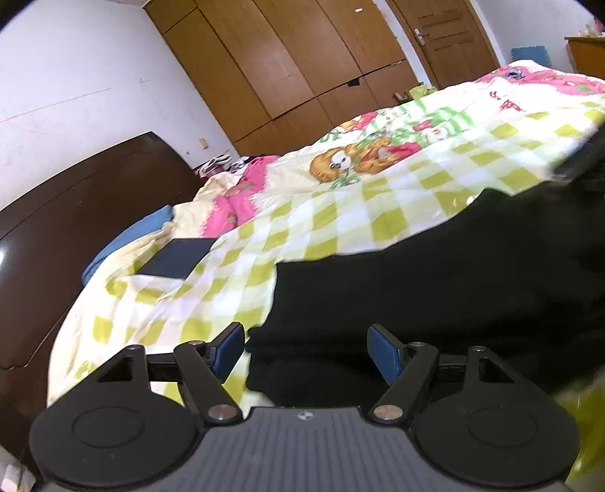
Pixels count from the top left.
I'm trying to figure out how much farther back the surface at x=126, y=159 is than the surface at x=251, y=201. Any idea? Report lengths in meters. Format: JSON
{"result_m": 0.260}
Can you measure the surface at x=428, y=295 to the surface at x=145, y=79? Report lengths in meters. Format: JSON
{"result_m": 2.164}
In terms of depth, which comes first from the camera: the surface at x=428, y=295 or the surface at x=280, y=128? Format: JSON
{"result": "surface at x=428, y=295"}
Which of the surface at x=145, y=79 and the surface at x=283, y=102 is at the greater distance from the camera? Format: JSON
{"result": "surface at x=283, y=102"}
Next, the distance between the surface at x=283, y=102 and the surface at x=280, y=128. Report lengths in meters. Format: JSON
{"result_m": 0.232}
